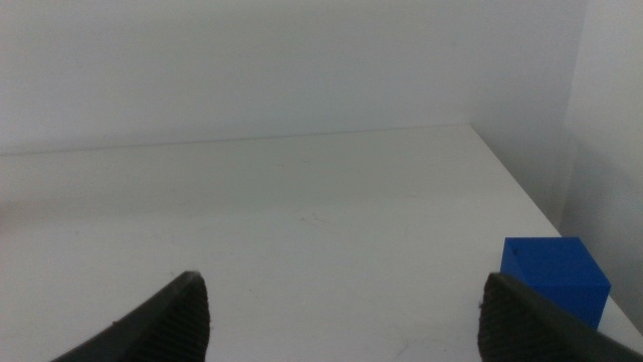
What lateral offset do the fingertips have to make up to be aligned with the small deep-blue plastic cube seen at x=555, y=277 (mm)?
138 millimeters right.
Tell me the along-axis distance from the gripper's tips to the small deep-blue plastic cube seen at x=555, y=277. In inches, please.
Approx. 5.8 inches.
